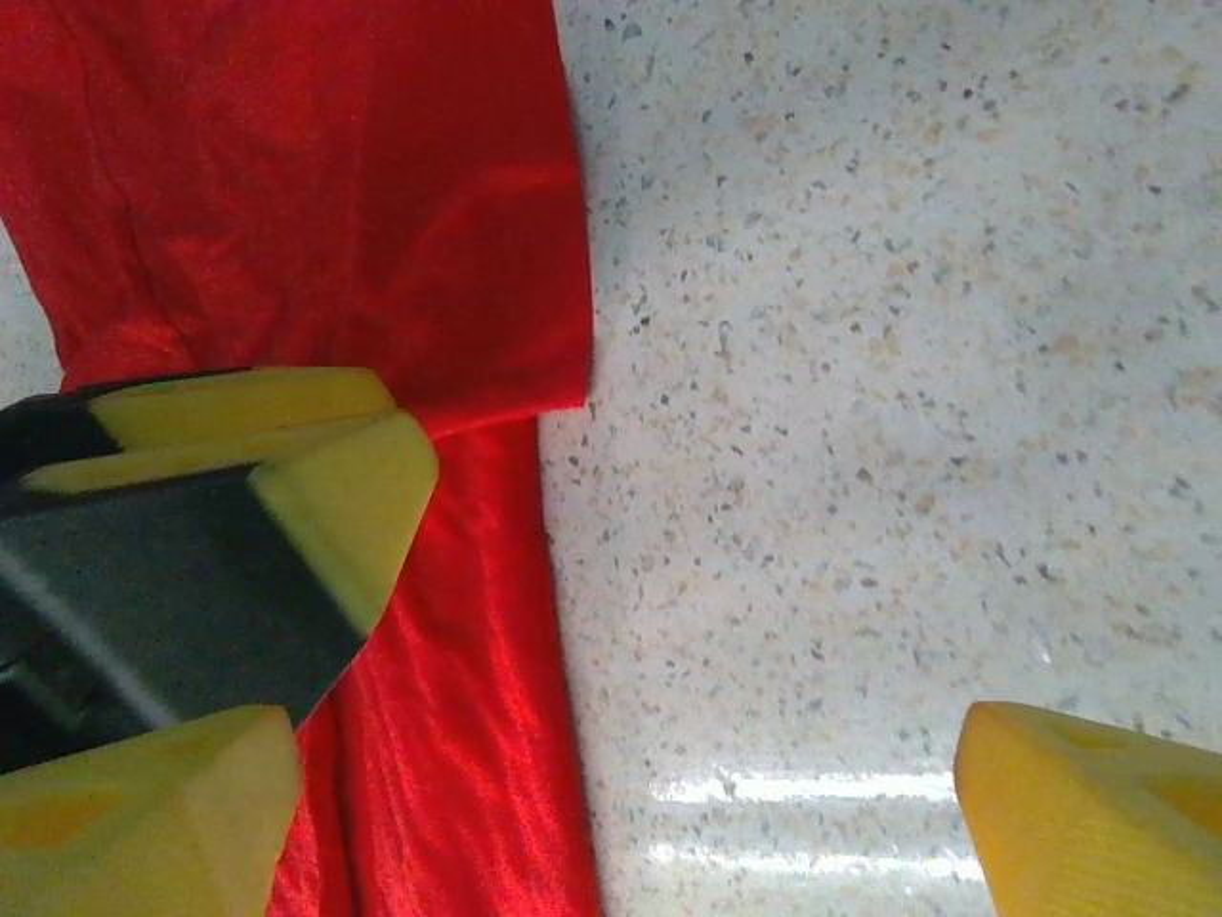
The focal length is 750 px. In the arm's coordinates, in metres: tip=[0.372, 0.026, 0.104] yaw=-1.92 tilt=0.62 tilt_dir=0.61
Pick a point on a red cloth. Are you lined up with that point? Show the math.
Red cloth: pixel (243, 182)
Where the gripper would land if it went straight down: (828, 573)
Error right in the picture: about -0.195 m
Error up in the picture: about 0.113 m
Picture right, in the arm's axes = (cos(yaw), sin(yaw)) = (cos(-1.92), sin(-1.92)) = (-0.342, -0.940)
Picture up, in the arm's axes = (-sin(yaw), cos(yaw)) = (0.940, -0.342)
Move = error right * picture right + error up * picture up = -0.195 * (-0.342, -0.940) + 0.113 * (0.940, -0.342) = (0.173, 0.145) m
Target = tip + move = (0.372, 0.026) + (0.173, 0.145) = (0.545, 0.171) m
Length of the move = sqrt(0.173^2 + 0.145^2) = 0.226 m
Lined up (within 0.02 m)? 0.226 >= 0.02, so no
